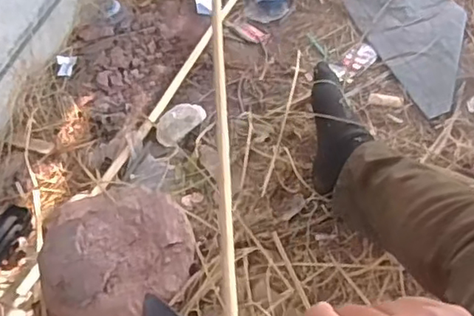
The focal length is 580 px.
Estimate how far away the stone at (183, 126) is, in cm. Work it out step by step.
Edge pixels: (158, 142), (200, 105)
True span ~ 10.3 cm
Span in the image = sqrt((200 - 158)**2 + (142 - 105)**2) = 56 px
Depth = focal length * true span / span in the image = 580 * 10.3 / 56 = 106.7 cm
